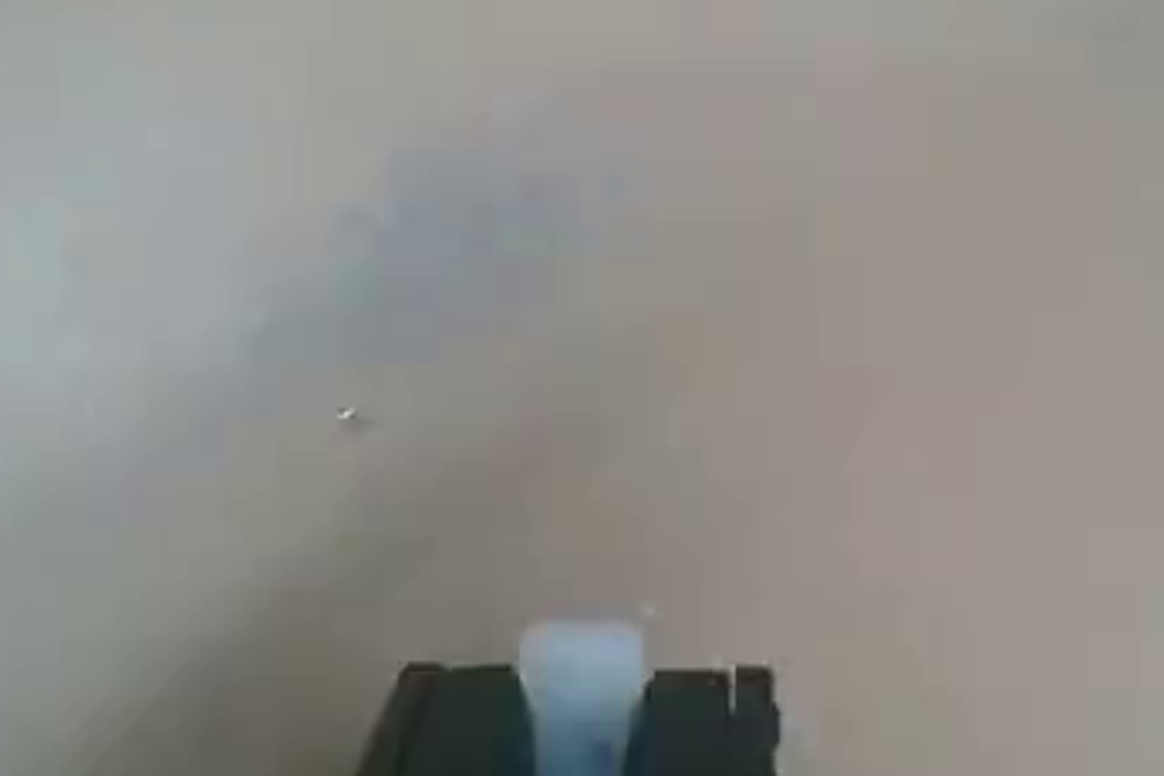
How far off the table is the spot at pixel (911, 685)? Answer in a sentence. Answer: The spot at pixel (911, 685) is 0.0 cm above the table.
